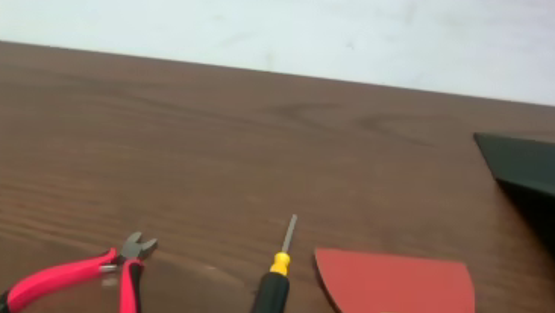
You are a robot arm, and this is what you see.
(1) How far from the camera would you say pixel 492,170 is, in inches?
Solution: That's 18.4 inches.
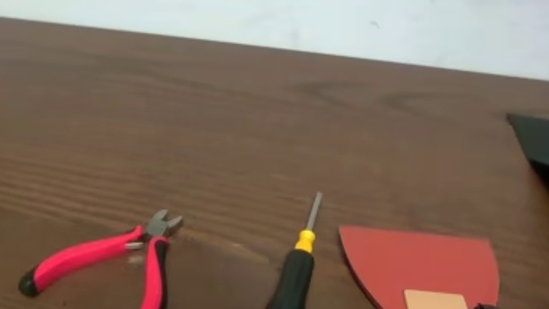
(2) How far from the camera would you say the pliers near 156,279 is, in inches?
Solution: That's 11.1 inches.
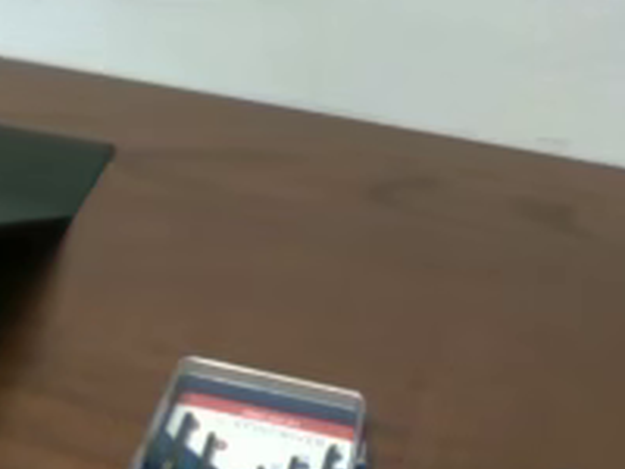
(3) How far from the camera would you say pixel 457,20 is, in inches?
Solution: That's 23.0 inches.
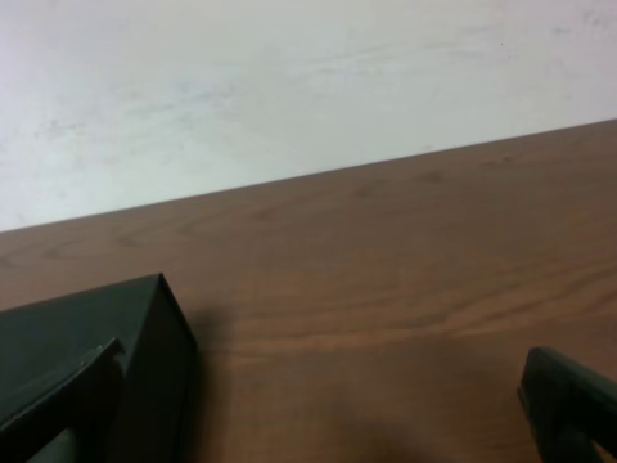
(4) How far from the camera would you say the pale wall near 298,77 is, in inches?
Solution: That's 21.7 inches.
